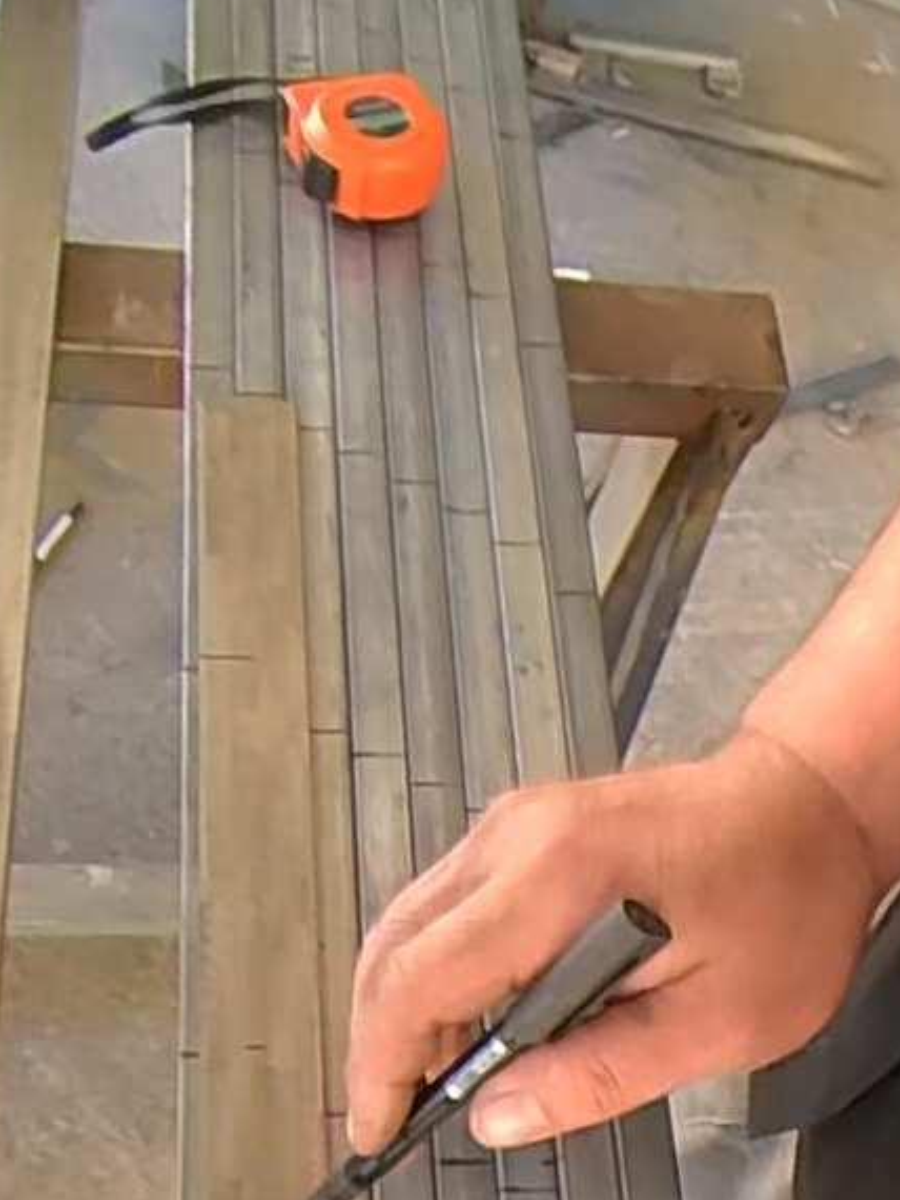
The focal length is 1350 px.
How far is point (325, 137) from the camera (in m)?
0.578
